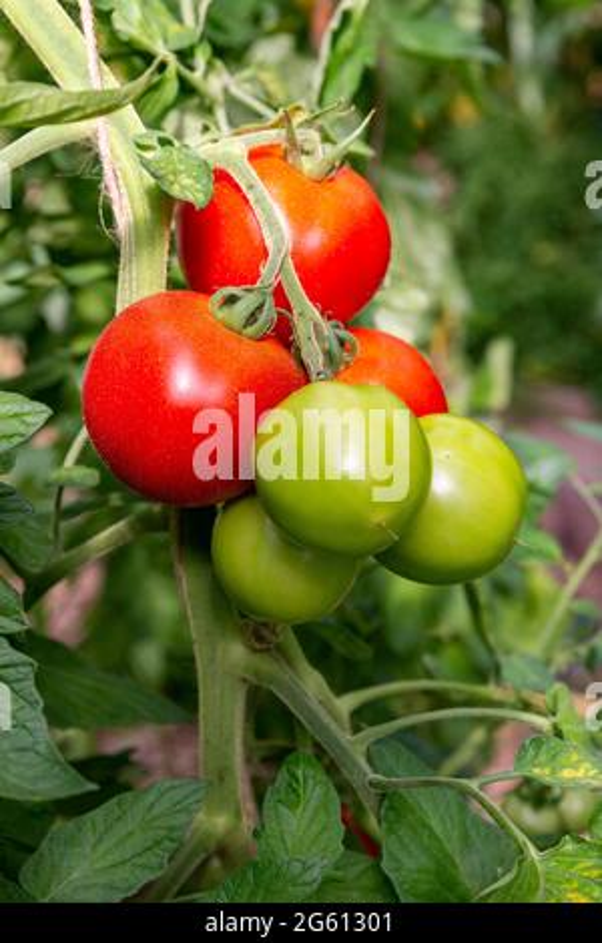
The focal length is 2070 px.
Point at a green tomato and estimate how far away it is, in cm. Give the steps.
Pixel: (342, 466)
Opposite edges: (265, 418), (414, 512)
Span in pixels = √((414 - 265)² + (512 - 418)²) = 176 px
Physical span ≈ 5.5 cm
Distance = focal length · physical span / span in pixels = 2070 · 5.5 / 176 = 64.7 cm
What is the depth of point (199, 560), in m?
0.744
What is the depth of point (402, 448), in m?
0.655
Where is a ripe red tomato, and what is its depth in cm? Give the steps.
Pixel: (175, 392)
Opposite edges: (133, 488), (207, 299)
Span in pixels = √((207 - 133)² + (488 - 299)²) = 203 px
Physical span ≈ 6.6 cm
Distance = focal length · physical span / span in pixels = 2070 · 6.6 / 203 = 67.3 cm
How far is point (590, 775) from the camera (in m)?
0.687
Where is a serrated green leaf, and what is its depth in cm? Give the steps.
Pixel: (113, 845)
Opposite edges: (29, 891), (203, 791)
Span in pixels = √((203 - 29)² + (891 - 791)²) = 201 px
Physical span ≈ 6.7 cm
Distance = focal length · physical span / span in pixels = 2070 · 6.7 / 201 = 69.0 cm
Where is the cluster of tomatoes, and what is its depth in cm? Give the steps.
Pixel: (233, 370)
Opposite edges: (181, 209), (434, 582)
Span in pixels = √((434 - 181)² + (582 - 209)²) = 451 px
Physical span ≈ 14.9 cm
Distance = focal length · physical span / span in pixels = 2070 · 14.9 / 451 = 68.4 cm
